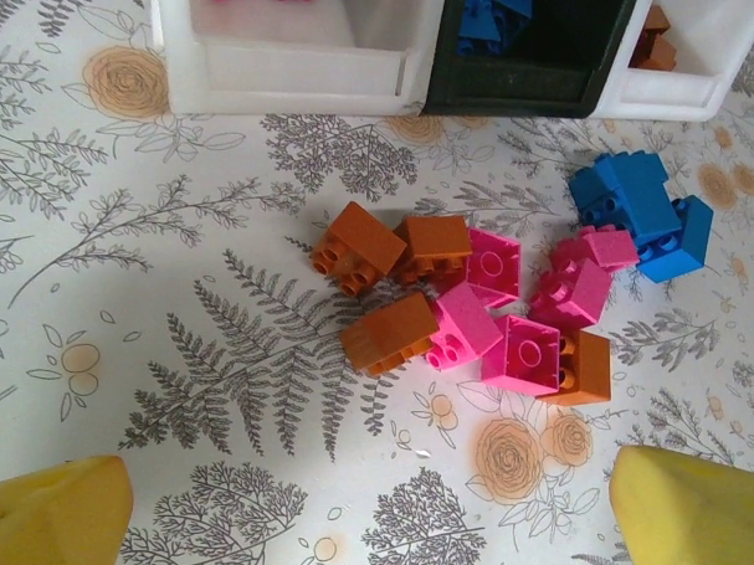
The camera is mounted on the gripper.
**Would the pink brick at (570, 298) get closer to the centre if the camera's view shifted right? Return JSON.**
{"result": "yes"}

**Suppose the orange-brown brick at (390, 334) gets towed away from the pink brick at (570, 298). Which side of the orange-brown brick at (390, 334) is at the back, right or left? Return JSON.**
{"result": "right"}

